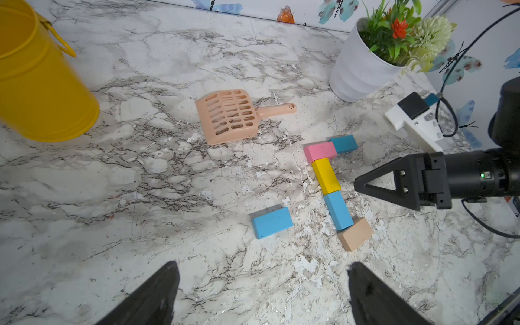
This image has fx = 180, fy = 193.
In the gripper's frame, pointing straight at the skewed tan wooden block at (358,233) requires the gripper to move down.
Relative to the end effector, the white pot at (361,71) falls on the right.
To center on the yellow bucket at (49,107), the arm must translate left.
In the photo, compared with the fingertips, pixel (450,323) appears lower.
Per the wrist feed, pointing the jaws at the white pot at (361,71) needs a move up.
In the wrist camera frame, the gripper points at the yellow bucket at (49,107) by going up.
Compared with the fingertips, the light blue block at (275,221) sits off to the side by 1.9 centimetres to the right.
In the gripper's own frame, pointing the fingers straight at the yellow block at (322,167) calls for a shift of 10.8 centimetres to the right and 6.3 centimetres down.
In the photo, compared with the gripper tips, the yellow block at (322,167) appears higher.
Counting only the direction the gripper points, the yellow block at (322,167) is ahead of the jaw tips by 22.9 centimetres.
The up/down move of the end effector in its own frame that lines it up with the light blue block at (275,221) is 10.5 centimetres down.
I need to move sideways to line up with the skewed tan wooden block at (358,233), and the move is 15.9 centimetres to the right.
